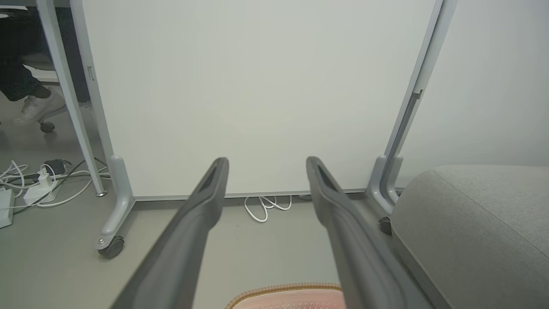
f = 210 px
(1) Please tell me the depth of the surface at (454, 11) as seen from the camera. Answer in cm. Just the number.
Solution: 61.6
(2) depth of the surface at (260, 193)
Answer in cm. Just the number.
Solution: 81.1
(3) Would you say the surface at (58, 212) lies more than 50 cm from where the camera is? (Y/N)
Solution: Y
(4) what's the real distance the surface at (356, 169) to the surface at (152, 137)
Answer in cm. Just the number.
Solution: 74.2
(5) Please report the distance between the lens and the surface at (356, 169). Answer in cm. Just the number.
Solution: 83.7
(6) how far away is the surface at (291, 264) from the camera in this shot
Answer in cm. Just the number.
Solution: 64.0
